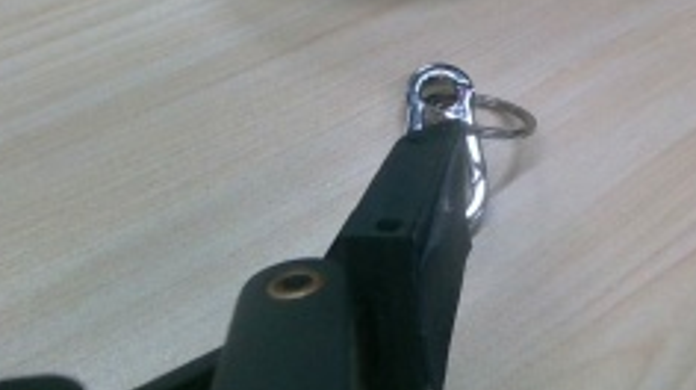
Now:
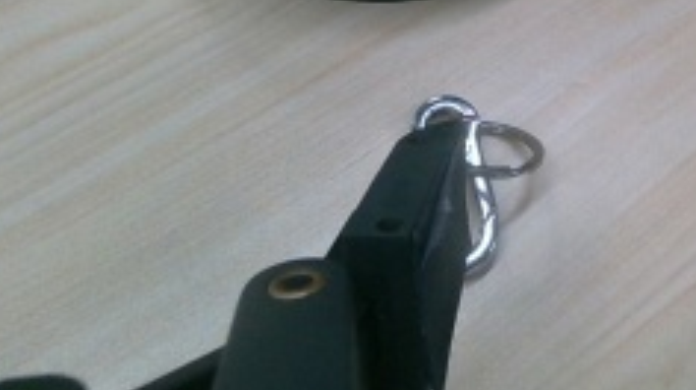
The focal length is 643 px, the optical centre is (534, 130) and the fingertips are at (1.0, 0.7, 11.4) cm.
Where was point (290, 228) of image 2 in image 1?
[277, 178]
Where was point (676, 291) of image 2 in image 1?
[658, 267]
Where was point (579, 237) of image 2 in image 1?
[565, 210]
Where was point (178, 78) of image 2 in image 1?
[170, 26]
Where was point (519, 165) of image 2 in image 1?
[510, 132]
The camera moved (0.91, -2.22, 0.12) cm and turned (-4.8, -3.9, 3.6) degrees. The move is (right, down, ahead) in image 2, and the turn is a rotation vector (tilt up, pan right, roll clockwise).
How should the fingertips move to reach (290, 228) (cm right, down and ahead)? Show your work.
Same point in image 1: (277, 178)
Lens distortion: small
Without the rotation = (277, 178) rotated by (4.8, 3.9, -3.6) degrees = (329, 138)
Parallax in y = 138 − 228 = -90 px
Pixels from centre = 138 − 130 = 8 px
Depth = (focal length × move down − pixels from centre × move ahead) / parallax = (643 × (-2.22) − 8 × 0.12) / (-90) = (-1427.46 − 0.96) / (-90) = -1428.42 / (-90) = 15.9 cm
Right of the camera = (x − centre x) × depth / focal length = (290 − 534) × 15.9 / 643 = -6.0 cm
Down from the camera = (y − centre y) × depth / focal length = (228 − 130) × 15.9 / 643 = 2.4 cm
From the fingertips = (right, down, depth) − fingertips = (-6.0, 2.4, 15.9) − (1.0, 0.7, 11.4) = (-7.0, 1.7, 4.5) cm
Between the fingers? no
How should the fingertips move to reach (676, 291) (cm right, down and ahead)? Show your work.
Same point in image 1: (658, 267)
Lens distortion: small
Without the rotation = (658, 267) rotated by (4.8, 3.9, -3.6) degrees = (709, 204)
Parallax in y = 204 − 291 = -87 px
Pixels from centre = 204 − 130 = 74 px
Depth = (focal length × move down − pixels from centre × move ahead) / parallax = (643 × (-2.22) − 74 × 0.12) / (-87) = (-1427.46 − 8.88) / (-87) = -1436.34 / (-87) = 16.5 cm
Right of the camera = (x − centre x) × depth / focal length = (676 − 534) × 16.5 / 643 = 3.6 cm
Down from the camera = (y − centre y) × depth / focal length = (291 − 130) × 16.5 / 643 = 4.1 cm
From the fingertips = (right, down, depth) − fingertips = (3.6, 4.1, 16.5) − (1.0, 0.7, 11.4) = (2.6, 3.4, 5.1) cm
Between the fingers? no
